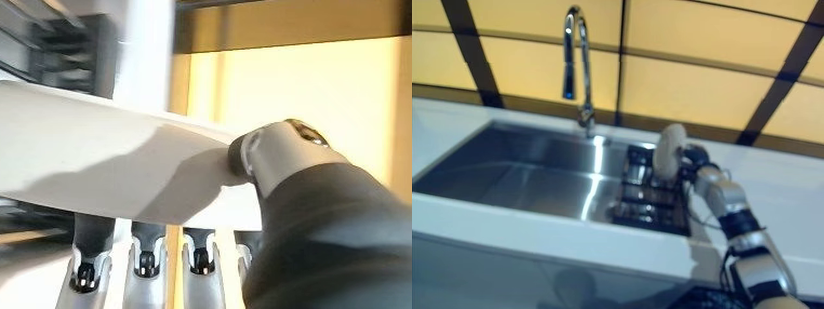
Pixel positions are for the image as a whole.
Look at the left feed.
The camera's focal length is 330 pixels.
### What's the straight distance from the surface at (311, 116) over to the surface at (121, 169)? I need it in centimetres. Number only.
35.8

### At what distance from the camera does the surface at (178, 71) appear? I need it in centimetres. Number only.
41.9

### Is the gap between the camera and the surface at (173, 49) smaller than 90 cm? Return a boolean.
True

